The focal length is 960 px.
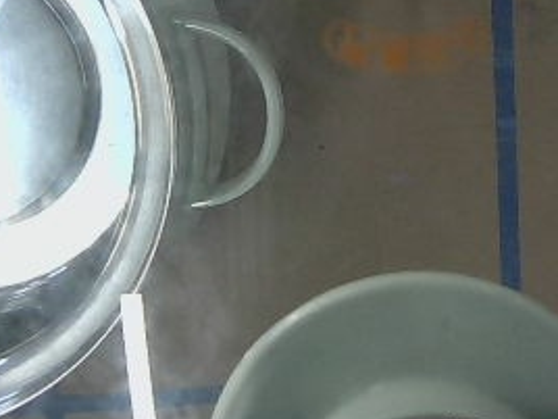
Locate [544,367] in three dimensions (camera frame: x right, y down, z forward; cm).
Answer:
(4.3, 2.6, 15.6)

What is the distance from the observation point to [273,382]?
0.160 metres

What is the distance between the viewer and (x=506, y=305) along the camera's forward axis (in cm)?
16.0

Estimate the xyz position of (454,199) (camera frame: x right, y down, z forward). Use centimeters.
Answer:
(7.7, -0.4, 42.0)

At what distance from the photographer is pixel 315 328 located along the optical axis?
16.1 cm

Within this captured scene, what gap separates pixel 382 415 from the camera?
0.145m

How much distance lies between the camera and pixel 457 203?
0.422 meters

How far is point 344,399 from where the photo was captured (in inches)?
6.13

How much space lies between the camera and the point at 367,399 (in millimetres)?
153

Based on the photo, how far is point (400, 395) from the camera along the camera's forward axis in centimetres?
15.1

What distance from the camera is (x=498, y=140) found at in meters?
0.411
